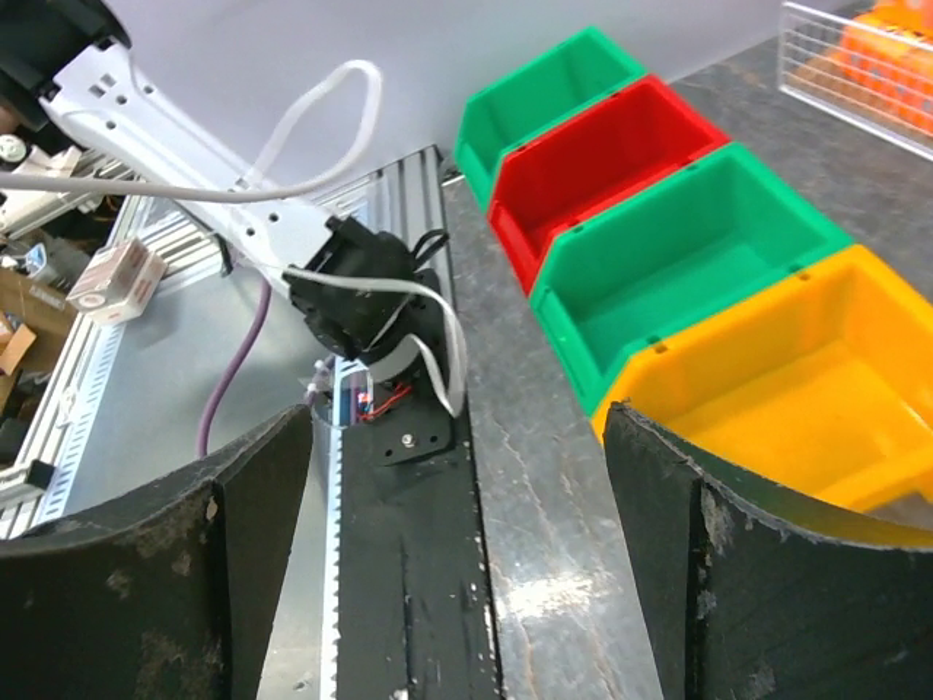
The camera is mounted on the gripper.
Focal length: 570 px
The fingertips would draw level with the yellow plastic bin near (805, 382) after a forward move of thirteen centimetres.
To center on the yellow plastic bin, the arm must translate right.
